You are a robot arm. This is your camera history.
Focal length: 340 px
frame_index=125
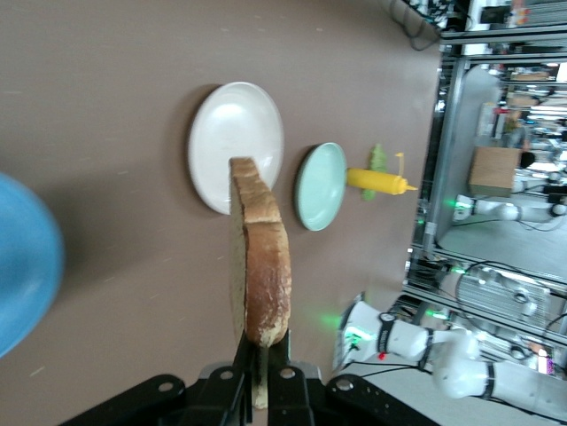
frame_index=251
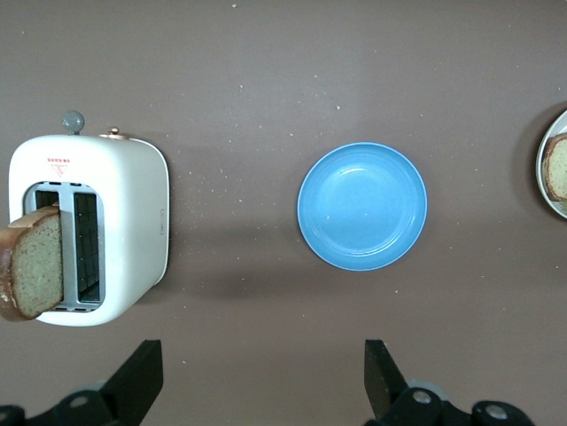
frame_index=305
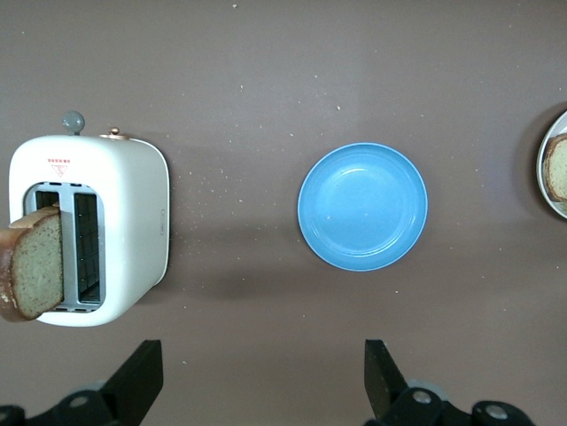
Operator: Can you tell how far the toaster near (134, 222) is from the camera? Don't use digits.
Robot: forty centimetres
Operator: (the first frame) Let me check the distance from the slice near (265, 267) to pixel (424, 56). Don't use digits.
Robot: one hundred thirty-nine centimetres
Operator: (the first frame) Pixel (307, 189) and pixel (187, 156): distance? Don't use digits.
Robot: thirty-three centimetres
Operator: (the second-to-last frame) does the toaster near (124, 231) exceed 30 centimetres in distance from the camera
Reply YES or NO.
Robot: YES
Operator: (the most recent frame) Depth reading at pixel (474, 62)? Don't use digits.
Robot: fifty-one centimetres
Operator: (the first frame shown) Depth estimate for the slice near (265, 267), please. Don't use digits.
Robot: thirteen centimetres
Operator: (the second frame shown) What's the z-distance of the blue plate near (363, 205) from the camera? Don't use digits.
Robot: fifty-four centimetres
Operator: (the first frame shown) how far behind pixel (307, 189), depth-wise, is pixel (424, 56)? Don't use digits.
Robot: fifty-one centimetres
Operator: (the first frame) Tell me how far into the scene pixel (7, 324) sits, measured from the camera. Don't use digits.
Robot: thirty-three centimetres
